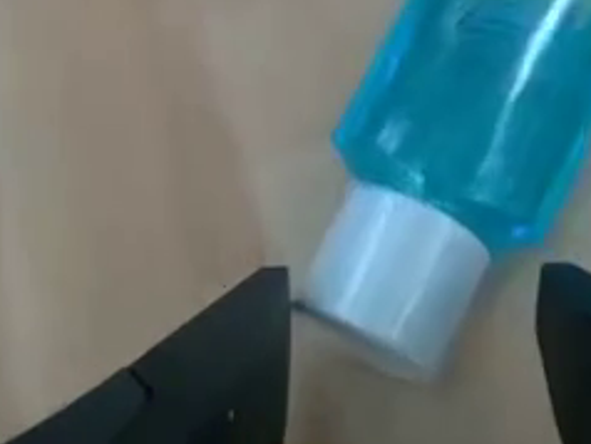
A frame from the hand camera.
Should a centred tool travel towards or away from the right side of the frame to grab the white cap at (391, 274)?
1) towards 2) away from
1)
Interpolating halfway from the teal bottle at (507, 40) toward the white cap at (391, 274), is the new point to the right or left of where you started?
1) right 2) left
2)
